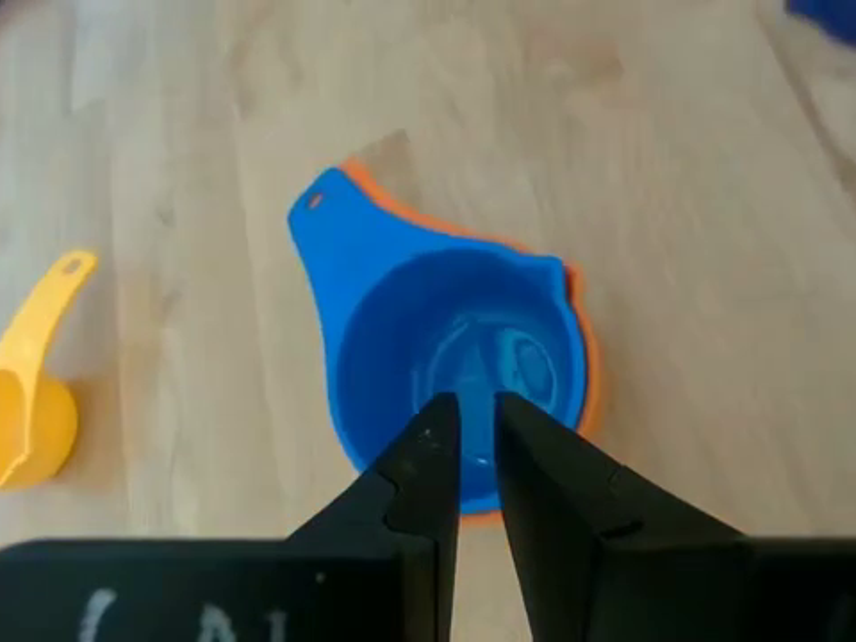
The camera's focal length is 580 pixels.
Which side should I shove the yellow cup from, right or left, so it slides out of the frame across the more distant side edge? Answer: left
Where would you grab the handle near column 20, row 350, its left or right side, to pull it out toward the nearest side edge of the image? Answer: left
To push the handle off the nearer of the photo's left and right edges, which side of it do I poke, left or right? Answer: right
